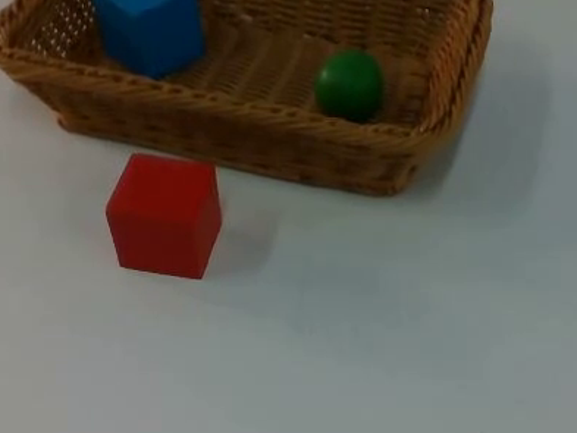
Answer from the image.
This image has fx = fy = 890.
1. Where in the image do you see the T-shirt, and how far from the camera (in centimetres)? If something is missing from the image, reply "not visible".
not visible
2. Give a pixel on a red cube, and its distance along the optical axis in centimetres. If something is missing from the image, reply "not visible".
166,216, 48.4 centimeters
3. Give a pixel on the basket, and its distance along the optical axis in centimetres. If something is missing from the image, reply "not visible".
240,137, 54.8 centimeters
